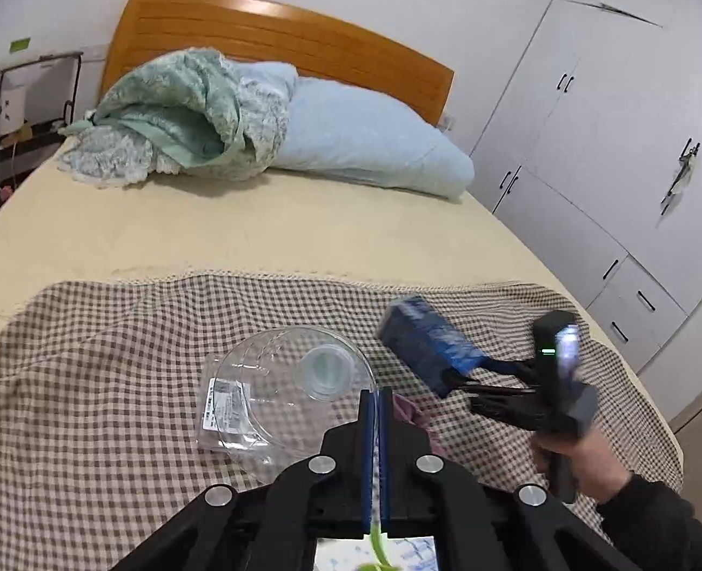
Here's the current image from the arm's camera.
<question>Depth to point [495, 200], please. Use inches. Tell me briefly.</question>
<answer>Point [495, 200] sits about 77.8 inches away.</answer>
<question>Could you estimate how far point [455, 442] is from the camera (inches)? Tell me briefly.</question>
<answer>That's 16.0 inches.</answer>
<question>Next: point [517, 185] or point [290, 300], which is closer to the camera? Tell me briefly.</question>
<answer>Point [290, 300], it seems.</answer>
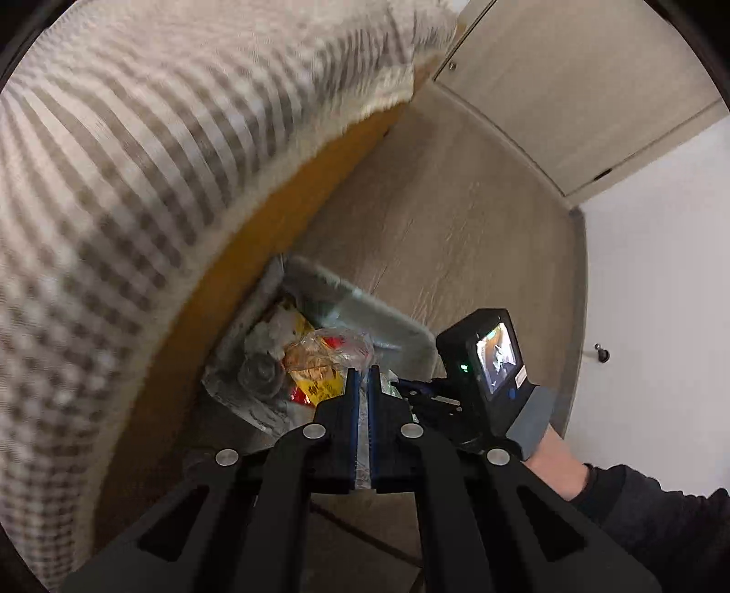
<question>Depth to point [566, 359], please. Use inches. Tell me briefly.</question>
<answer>Point [566, 359] sits about 30.5 inches away.</answer>
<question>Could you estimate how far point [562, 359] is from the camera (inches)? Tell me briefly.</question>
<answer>That's 30.2 inches.</answer>
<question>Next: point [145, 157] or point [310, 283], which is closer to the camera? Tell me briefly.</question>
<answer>Point [145, 157], it seems.</answer>
